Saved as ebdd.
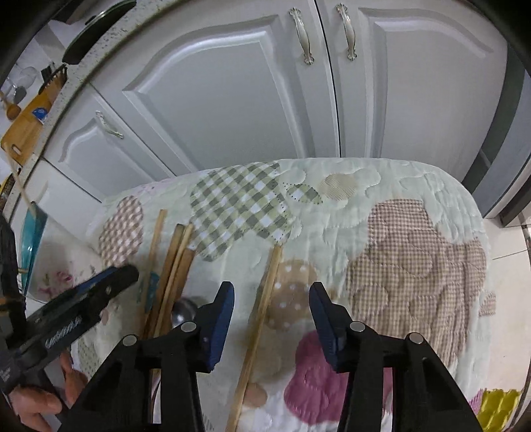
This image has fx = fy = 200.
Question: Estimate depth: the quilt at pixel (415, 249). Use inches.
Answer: 4.6in

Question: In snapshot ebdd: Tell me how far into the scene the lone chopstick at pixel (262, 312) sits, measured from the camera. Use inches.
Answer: 5.3in

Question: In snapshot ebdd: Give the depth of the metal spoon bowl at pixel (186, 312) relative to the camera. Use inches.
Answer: 5.3in

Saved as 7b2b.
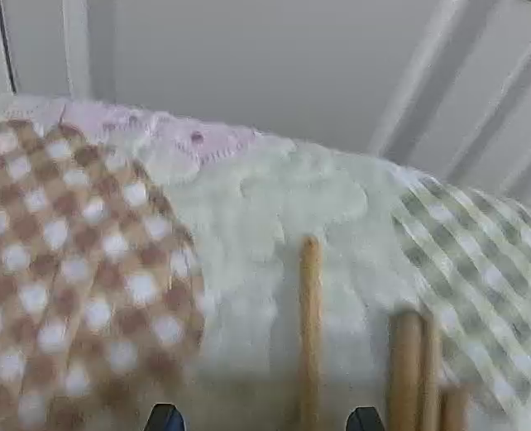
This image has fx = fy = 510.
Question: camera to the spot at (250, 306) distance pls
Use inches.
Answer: 6.2in

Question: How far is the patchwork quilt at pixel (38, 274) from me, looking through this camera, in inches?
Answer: 5.9in

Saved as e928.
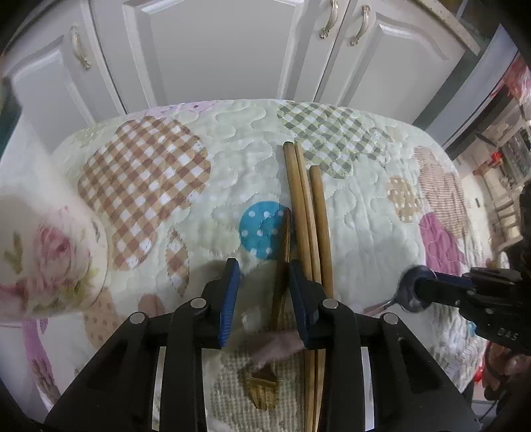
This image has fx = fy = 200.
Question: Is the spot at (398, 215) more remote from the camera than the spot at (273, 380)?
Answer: Yes

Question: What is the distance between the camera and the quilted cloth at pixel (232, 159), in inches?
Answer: 6.1in

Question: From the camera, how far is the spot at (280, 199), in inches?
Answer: 5.8in

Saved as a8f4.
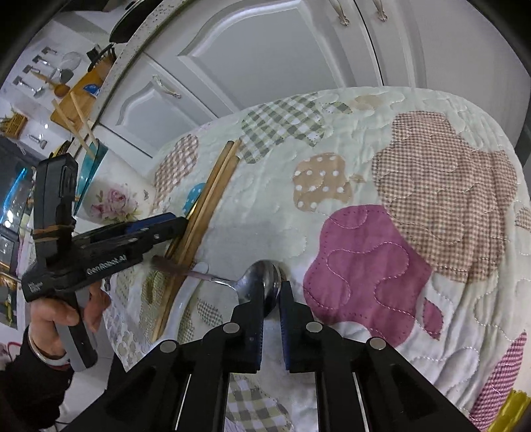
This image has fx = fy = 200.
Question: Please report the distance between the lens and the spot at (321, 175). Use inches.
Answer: 5.5in

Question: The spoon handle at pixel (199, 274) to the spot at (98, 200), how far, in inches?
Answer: 7.5in

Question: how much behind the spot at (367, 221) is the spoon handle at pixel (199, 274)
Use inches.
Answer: 2.1in

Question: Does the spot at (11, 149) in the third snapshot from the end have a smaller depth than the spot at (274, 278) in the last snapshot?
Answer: No

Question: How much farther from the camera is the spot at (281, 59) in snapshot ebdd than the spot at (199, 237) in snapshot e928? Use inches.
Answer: 4.3in

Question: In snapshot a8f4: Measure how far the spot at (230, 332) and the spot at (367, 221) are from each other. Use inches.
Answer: 3.8in

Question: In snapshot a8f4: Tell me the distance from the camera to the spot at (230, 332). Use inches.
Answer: 2.9in

